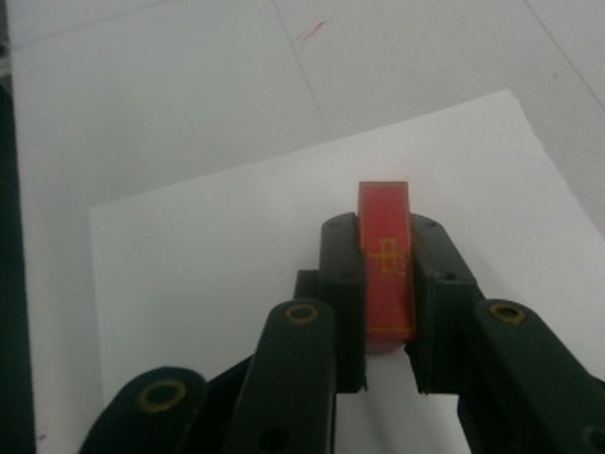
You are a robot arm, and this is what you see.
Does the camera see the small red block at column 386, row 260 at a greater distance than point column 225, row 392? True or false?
True
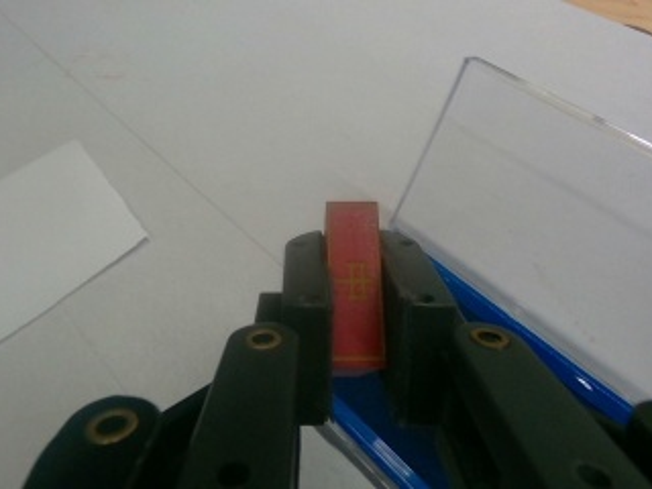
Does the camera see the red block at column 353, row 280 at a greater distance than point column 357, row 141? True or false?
False
